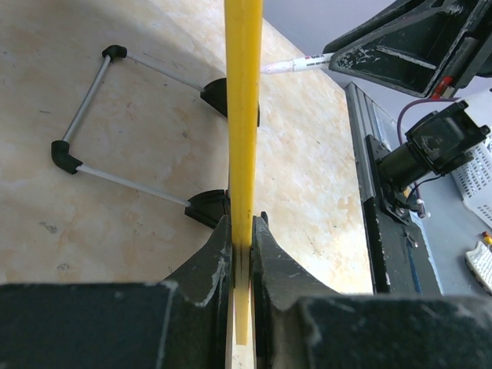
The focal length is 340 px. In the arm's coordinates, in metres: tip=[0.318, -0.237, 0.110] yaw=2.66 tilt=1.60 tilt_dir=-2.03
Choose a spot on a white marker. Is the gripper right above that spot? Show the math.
White marker: at (316, 62)
Spot straight below the gripper: (153, 304)
Gap right in the picture: about 0.050 m
Gap up in the picture: about 0.154 m
Picture right, in the arm's axes = (cos(yaw), sin(yaw)) = (cos(2.66), sin(2.66)) = (-0.886, 0.463)
Picture up, in the arm's axes = (-sin(yaw), cos(yaw)) = (-0.463, -0.886)
Move = gap right * picture right + gap up * picture up = 0.050 * (-0.886, 0.463) + 0.154 * (-0.463, -0.886) = (-0.116, -0.113) m
Goal = tip + move = (0.318, -0.237) + (-0.116, -0.113) = (0.202, -0.350) m
Length of the move = sqrt((-0.116)^2 + (-0.113)^2) = 0.162 m
Lined up (within 0.02 m)? 0.162 >= 0.02, so no
